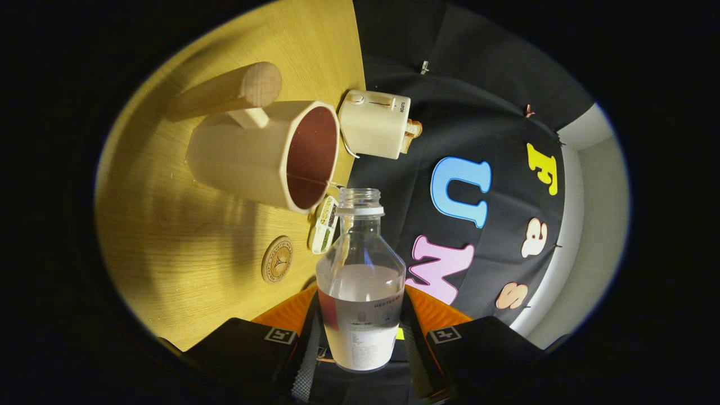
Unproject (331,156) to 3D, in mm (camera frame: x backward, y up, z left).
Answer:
(-135, 47, 26)

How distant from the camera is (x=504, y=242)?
69.9 centimetres

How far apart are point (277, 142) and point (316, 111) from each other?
43mm

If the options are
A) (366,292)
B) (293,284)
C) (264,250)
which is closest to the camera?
(366,292)

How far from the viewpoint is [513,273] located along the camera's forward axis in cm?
68.6

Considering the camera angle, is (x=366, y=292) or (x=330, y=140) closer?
(x=366, y=292)

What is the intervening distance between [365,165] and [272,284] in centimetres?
63.5

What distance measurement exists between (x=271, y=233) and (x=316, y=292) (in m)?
0.14

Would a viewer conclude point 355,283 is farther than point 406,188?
No

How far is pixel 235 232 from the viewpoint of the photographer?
6.31 inches

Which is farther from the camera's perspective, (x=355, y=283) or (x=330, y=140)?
(x=330, y=140)

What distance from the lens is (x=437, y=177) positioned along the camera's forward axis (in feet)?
2.41

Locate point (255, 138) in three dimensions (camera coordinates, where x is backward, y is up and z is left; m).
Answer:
(-0.064, 0.035, 0.047)

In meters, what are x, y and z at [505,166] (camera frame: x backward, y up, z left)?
(-0.719, 0.258, -0.726)

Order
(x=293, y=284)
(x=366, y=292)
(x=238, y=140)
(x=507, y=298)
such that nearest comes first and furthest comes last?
1. (x=238, y=140)
2. (x=366, y=292)
3. (x=293, y=284)
4. (x=507, y=298)

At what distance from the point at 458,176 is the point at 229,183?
826 mm

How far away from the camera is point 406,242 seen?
2.368 feet

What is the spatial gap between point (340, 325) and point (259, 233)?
0.541 ft

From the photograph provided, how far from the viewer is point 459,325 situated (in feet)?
0.22

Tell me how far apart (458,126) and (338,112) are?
68.2 centimetres

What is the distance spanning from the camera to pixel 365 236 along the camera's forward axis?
4.29 inches

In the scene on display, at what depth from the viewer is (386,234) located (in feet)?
2.39

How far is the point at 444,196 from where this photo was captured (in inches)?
28.61
